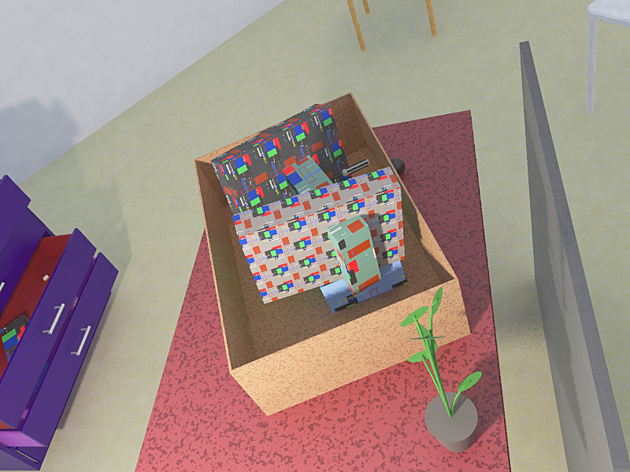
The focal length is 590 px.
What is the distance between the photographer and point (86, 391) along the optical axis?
225.5 cm

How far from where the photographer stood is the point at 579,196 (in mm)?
2127

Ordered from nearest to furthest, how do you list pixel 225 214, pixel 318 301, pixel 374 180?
pixel 374 180 < pixel 318 301 < pixel 225 214

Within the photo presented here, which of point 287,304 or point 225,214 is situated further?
point 225,214

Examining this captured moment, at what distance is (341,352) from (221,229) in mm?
483

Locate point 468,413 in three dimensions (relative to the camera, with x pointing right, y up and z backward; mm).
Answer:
(234, -271, -899)

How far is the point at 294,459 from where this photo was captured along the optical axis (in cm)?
101.5

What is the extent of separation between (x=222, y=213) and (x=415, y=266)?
1.659 feet

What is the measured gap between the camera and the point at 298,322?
1195mm

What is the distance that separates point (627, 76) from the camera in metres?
2.440

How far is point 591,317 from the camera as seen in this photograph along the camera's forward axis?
852 mm

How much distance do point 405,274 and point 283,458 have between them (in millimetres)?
402

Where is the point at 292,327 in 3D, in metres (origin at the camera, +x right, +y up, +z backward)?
(-0.045, -0.185, -1.191)

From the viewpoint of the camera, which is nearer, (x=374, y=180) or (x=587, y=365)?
(x=587, y=365)

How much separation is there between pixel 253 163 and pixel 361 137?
38.2 cm

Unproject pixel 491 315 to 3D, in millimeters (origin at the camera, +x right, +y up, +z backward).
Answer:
(321, -146, -1074)

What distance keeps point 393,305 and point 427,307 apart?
0.198 meters

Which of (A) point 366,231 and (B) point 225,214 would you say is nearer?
(A) point 366,231

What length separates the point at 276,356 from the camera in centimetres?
96.3

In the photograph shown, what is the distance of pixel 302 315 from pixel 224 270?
0.184 metres

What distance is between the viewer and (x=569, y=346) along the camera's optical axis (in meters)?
1.069

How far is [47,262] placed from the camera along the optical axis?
2324 mm

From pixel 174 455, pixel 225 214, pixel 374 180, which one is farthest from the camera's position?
pixel 225 214
